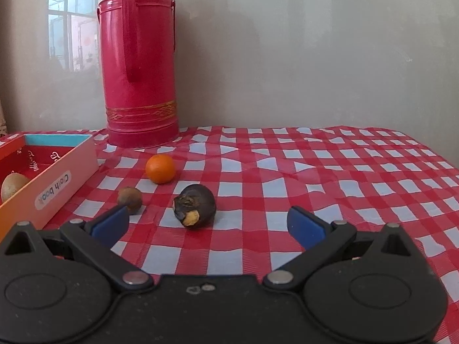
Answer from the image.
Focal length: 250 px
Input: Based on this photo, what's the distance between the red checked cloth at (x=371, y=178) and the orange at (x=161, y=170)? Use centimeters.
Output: About 30.1 cm
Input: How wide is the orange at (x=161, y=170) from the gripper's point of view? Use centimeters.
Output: About 3.8 cm
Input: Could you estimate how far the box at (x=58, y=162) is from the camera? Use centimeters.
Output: About 25.3 cm
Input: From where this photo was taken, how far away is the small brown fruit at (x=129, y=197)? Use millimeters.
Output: About 248 mm
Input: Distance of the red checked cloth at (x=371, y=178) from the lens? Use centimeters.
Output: About 30.1 cm
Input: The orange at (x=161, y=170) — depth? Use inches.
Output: About 12.2 in
